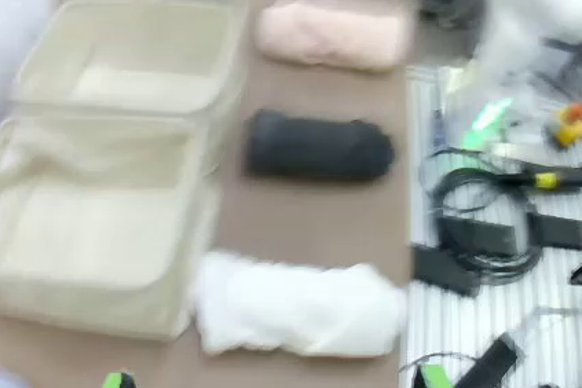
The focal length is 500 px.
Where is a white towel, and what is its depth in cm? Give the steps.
Pixel: (307, 310)
Edge pixels: (197, 302), (404, 306)
Apparent span = sqrt((404 - 197)^2 + (306 - 302)^2) = 207 px
Actual span ≈ 22.7 cm
Depth = focal length * actual span / apparent span = 500 * 22.7 / 207 = 54.8 cm
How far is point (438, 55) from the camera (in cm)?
216.1
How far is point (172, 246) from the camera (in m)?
0.483
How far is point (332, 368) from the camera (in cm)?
57.3
